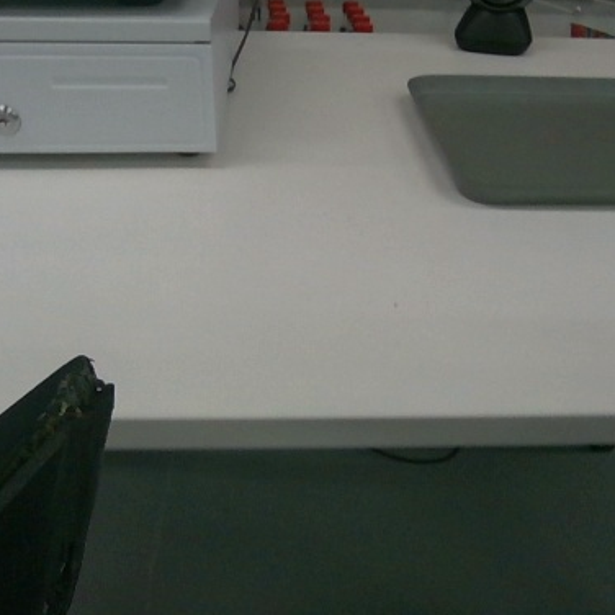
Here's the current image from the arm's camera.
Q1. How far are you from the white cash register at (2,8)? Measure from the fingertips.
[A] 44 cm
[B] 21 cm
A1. [A]

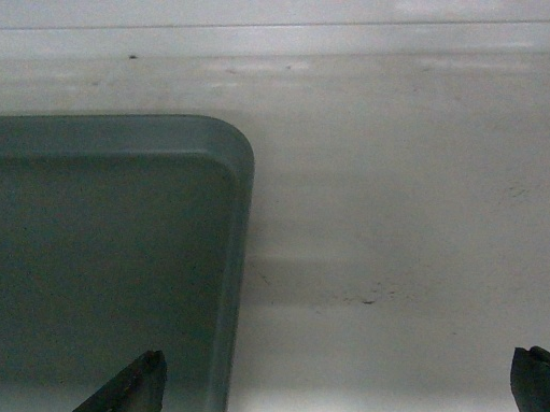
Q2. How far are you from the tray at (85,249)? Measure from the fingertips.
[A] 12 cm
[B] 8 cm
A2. [A]

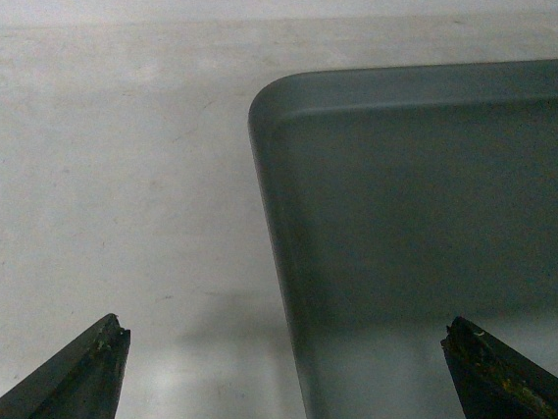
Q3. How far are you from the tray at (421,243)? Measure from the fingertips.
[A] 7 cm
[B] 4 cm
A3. [A]

